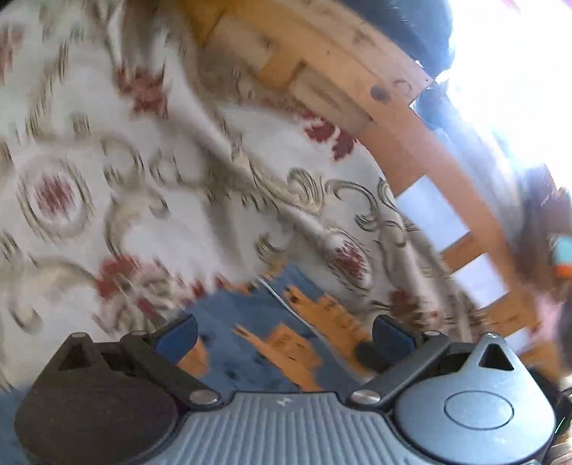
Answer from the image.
the point at (x=213, y=382) depth (from camera): 16 centimeters
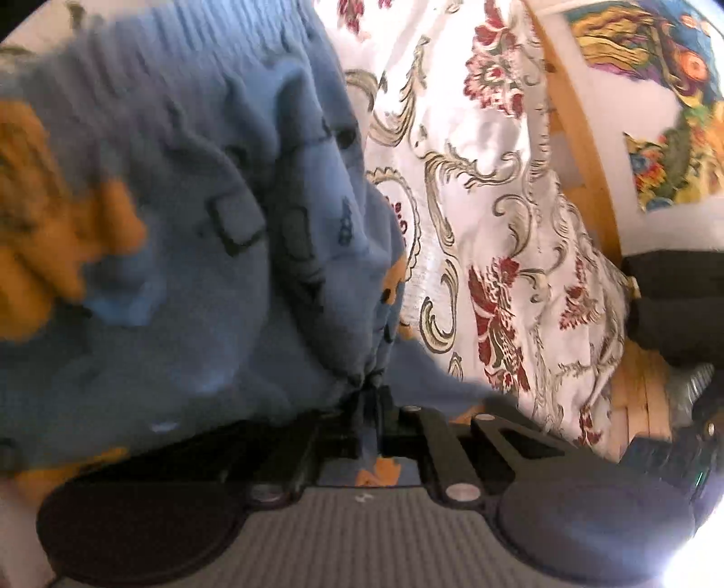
the point at (x=502, y=365) depth (from camera): 29 centimeters
